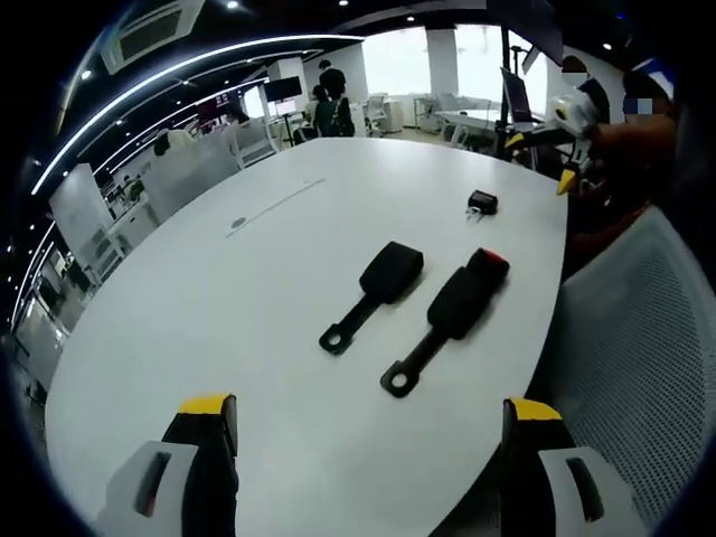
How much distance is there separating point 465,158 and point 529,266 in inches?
18.76

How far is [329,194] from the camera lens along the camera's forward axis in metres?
0.495

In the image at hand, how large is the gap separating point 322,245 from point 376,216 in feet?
0.368

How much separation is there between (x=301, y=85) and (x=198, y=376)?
4.114 metres

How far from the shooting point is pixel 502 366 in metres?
0.207

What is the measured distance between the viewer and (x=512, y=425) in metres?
0.067

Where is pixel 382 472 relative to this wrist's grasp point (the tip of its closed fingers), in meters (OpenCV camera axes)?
(0.008, 0.103, 0.041)

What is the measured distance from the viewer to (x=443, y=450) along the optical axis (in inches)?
6.43

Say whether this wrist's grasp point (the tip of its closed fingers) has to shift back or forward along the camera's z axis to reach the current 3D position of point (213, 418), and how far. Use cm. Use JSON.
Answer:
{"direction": "back", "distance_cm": 4.8}

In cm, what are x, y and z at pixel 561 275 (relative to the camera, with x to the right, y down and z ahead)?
(29.2, -1.4, 27.3)

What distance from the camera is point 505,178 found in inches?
19.59

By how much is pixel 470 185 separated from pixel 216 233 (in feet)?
1.950

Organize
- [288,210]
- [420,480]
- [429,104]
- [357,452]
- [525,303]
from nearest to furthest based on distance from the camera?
[420,480] → [357,452] → [525,303] → [288,210] → [429,104]

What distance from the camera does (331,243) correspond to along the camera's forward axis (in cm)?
37.0

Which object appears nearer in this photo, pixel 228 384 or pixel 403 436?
pixel 403 436

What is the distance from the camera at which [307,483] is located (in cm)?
15.2

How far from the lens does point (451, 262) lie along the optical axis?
31.4 centimetres

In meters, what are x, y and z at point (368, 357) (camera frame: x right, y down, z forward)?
(0.000, 0.075, 0.236)

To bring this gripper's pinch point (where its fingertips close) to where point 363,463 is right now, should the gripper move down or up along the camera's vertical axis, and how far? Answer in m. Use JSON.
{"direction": "down", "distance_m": 0.098}

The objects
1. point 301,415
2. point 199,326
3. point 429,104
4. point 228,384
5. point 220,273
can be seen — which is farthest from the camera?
point 429,104

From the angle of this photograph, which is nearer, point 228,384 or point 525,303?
point 228,384

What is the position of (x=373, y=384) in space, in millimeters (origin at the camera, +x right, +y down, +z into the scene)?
(4, 97, 216)

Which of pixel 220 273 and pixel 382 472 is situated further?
pixel 220 273

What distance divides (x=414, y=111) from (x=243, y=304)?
15.389 ft

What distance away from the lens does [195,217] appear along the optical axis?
565mm

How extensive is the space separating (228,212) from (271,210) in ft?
0.531

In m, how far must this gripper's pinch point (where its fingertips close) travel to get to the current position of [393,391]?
0.101
